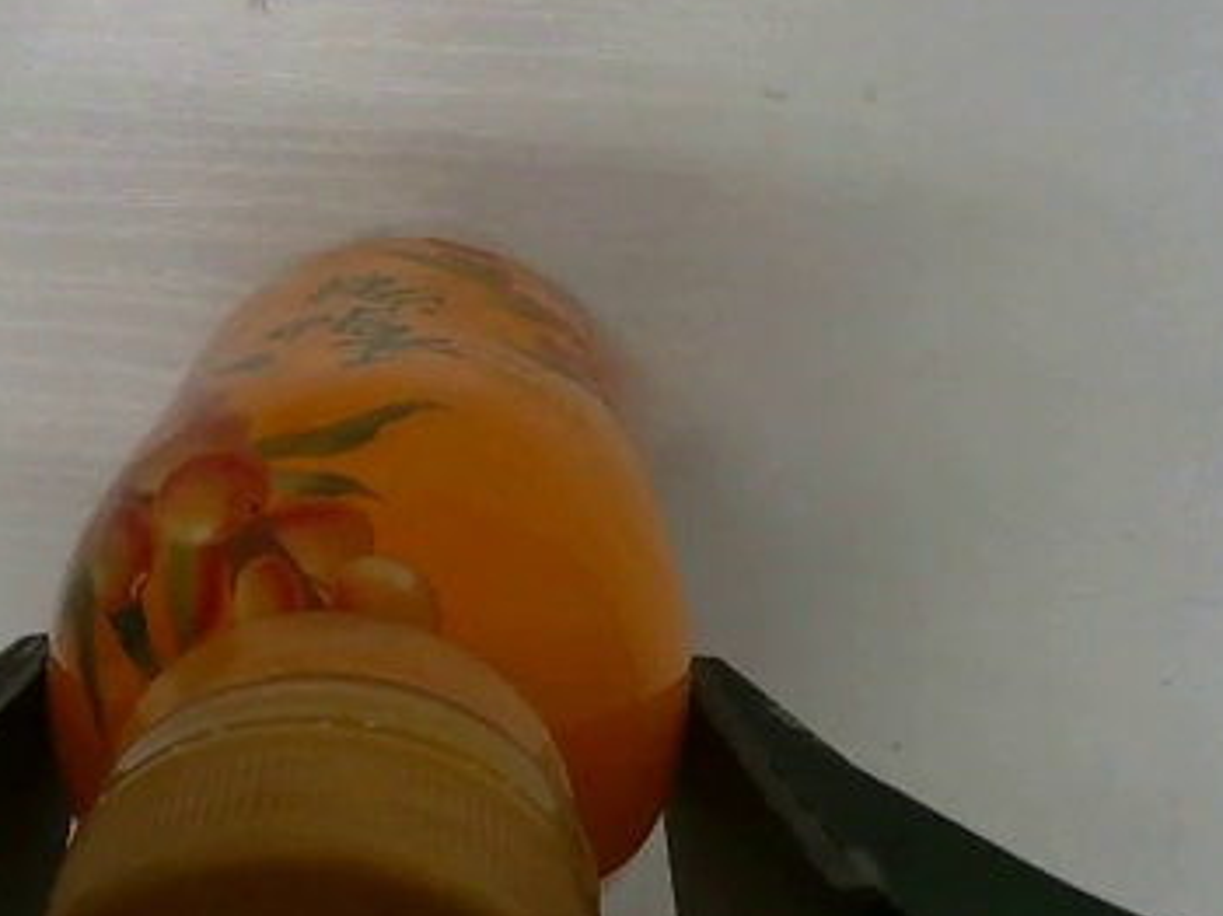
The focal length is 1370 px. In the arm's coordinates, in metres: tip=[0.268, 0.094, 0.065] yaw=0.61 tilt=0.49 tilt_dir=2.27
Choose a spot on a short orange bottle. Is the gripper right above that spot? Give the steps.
Short orange bottle: at (372, 641)
Going straight down, the gripper lands at: (372, 690)
Error right in the image ≈ 0.004 m
Error up in the image ≈ 0.027 m
Image right, in the arm's axes = (cos(yaw), sin(yaw)) = (cos(0.61), sin(0.61)) = (0.820, 0.573)
Image up, in the arm's axes = (-sin(yaw), cos(yaw)) = (-0.573, 0.820)
Move = error right × image right + error up × image up = 0.004 × (0.820, 0.573) + 0.027 × (-0.573, 0.820) = (-0.012, 0.024) m
Goal = tip + move = (0.268, 0.094) + (-0.012, 0.024) = (0.256, 0.118) m
Distance to move = √((-0.012)² + 0.024²) = 0.027 m
Lined up (within 0.02 m)? 0.027 ≥ 0.02, so no
